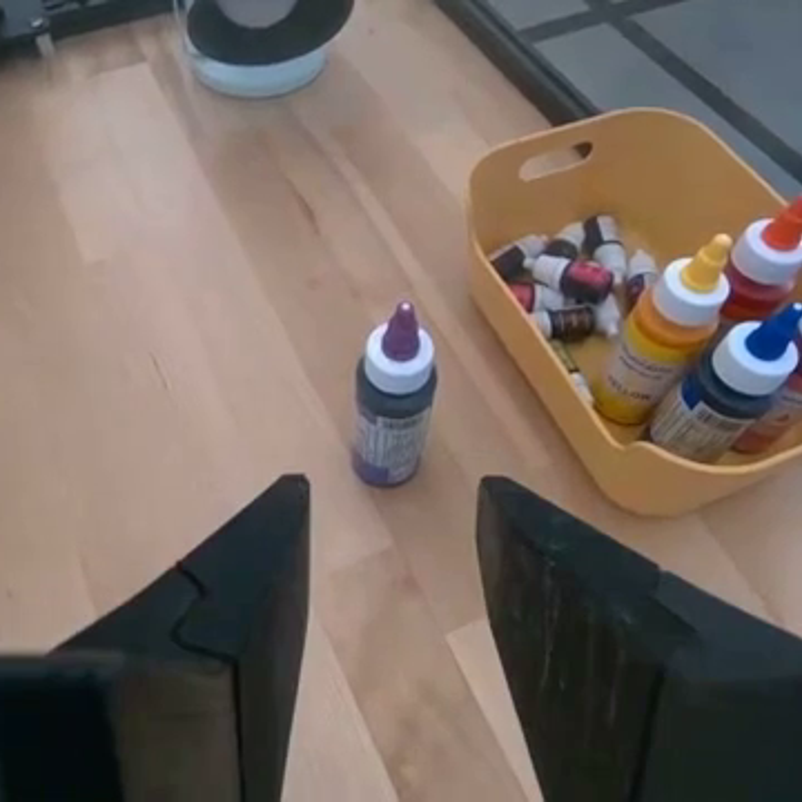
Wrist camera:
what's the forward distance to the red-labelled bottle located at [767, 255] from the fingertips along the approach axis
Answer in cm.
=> 22.5 cm.
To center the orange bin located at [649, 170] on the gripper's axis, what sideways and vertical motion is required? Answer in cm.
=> It's 17.7 cm to the right and 3.2 cm up.
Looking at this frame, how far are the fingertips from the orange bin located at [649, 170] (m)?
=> roughly 0.387 m
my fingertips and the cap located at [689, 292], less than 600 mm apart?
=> Yes.
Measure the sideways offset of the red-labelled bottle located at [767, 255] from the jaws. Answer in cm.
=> It's 18.5 cm to the right.
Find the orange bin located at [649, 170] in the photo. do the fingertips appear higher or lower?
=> The fingertips are lower in the photo.
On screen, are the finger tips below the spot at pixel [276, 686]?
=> No.
